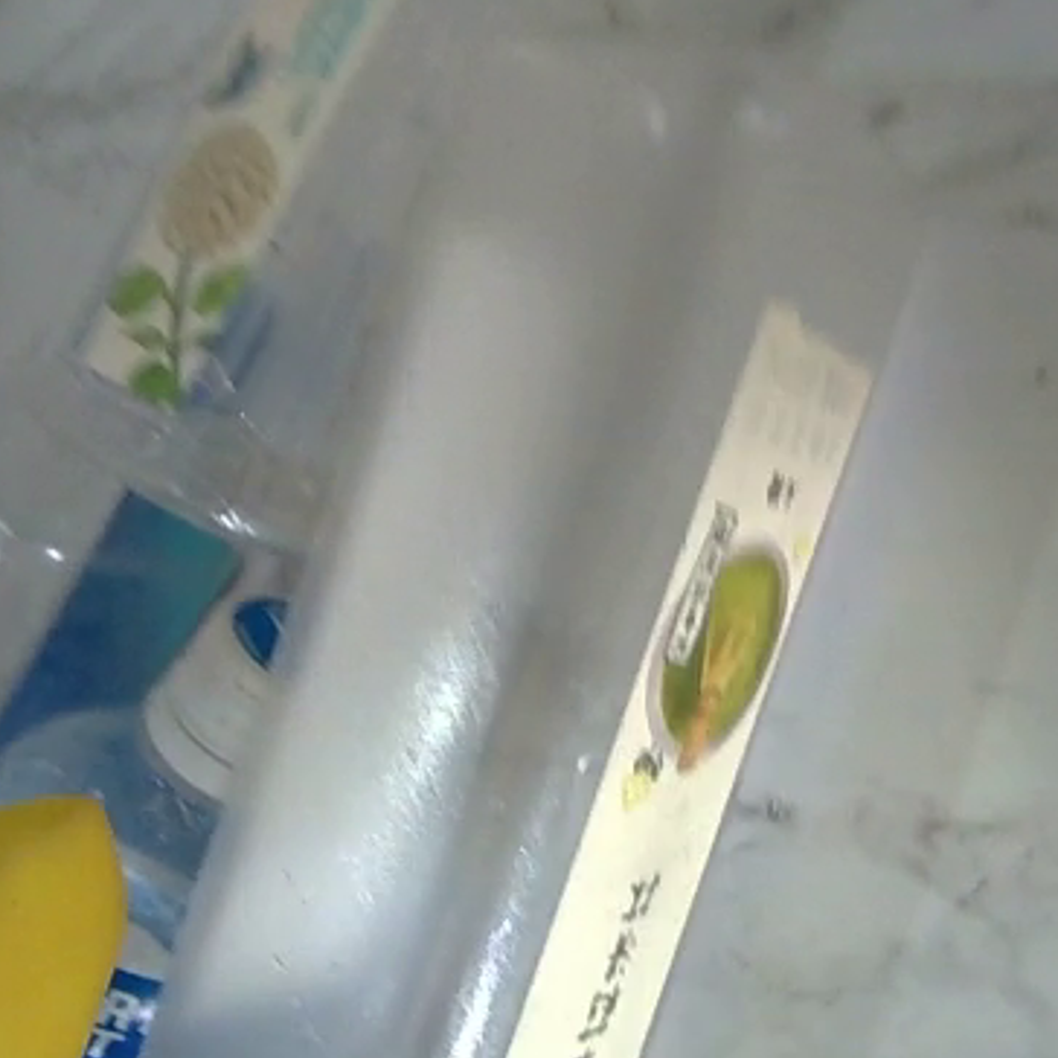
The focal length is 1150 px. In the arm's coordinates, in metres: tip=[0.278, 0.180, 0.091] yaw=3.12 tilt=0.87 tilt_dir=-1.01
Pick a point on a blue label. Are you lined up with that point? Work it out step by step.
Blue label: at (129, 1004)
Where the gripper would land if lowered straight down: (980, 815)
Gap right in the image: about -0.113 m
Gap up in the image: about -0.028 m
Image right, in the arm's axes = (cos(yaw), sin(yaw)) = (cos(3.12), sin(3.12)) = (-1.000, 0.022)
Image up, in the arm's axes = (-sin(yaw), cos(yaw)) = (-0.022, -1.000)
Move = gap right * image right + gap up * image up = -0.113 * (-1.000, 0.022) + (-0.028) * (-0.022, -1.000) = (0.114, 0.026) m
Target = tip + move = (0.278, 0.180) + (0.114, 0.026) = (0.392, 0.206) m
Length of the move = sqrt(0.114^2 + 0.026^2) = 0.117 m
Lined up (within 0.02 m)? 0.117 >= 0.02, so no
